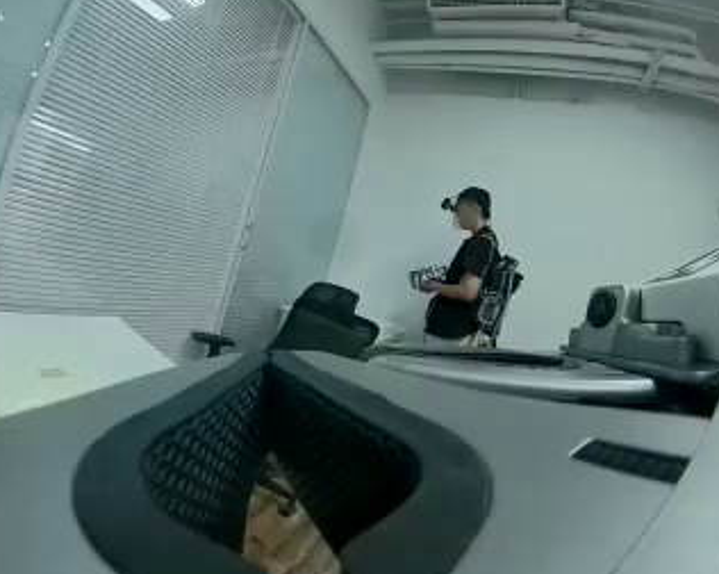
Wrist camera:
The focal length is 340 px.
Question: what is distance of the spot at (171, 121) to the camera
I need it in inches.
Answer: About 38.1 inches.

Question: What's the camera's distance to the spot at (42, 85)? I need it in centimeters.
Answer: About 52.8 centimeters.

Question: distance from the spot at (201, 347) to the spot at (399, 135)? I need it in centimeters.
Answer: About 198.7 centimeters.

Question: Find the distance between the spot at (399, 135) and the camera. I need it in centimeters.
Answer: About 244.5 centimeters.

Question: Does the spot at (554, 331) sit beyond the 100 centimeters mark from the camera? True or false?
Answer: True.

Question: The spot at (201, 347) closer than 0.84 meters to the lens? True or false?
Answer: False.

